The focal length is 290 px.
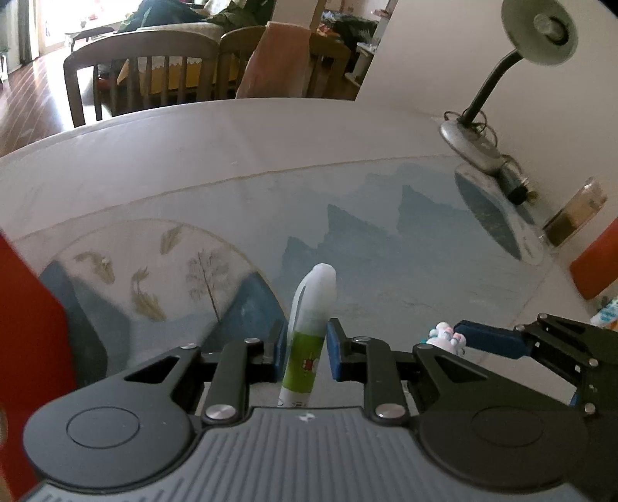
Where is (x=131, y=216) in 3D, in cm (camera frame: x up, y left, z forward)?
(4.0, 16.6, 24.0)

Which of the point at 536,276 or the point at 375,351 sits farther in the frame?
the point at 536,276

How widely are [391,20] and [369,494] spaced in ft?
4.049

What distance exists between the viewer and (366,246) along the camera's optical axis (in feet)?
0.969

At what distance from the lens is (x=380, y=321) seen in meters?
0.250

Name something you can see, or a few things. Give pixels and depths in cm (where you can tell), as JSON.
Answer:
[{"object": "desk lamp", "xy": [475, 127], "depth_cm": 56.8}, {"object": "green label", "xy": [306, 340], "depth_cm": 14.3}, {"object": "jar", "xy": [576, 212]}]

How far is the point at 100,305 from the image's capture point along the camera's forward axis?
0.616ft

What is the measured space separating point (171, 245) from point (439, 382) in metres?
0.232

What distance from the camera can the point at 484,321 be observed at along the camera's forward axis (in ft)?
0.930

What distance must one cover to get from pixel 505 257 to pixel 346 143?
0.977 feet

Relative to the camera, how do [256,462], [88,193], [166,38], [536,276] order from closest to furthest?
1. [256,462]
2. [88,193]
3. [536,276]
4. [166,38]

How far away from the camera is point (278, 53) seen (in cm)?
73.2

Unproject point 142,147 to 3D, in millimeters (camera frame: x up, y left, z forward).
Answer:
(134, 198, 293)

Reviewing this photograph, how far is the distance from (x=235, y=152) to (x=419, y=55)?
2.866 ft

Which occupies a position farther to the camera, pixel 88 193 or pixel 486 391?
pixel 88 193

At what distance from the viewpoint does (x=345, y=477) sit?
42 mm

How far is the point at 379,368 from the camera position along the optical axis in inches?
3.23

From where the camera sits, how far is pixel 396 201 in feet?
1.163
